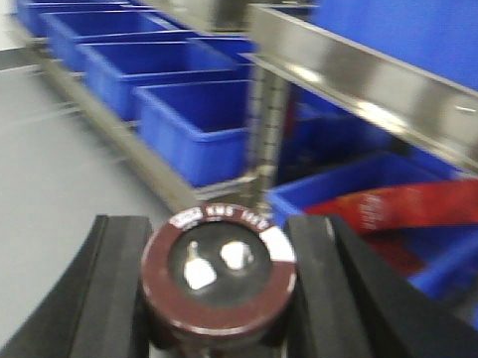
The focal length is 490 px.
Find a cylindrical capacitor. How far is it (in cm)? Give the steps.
Pixel: (220, 270)
Edges: (143, 287), (293, 287)
Size in the image = 293 − 143 = 150 px
Actual size ≈ 3.0 cm
Distance from the camera = focal length × actual size / size in the image = 490 × 3.0 / 150 = 9.8 cm
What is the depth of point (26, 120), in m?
2.205
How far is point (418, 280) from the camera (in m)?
0.911
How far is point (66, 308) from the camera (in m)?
0.086
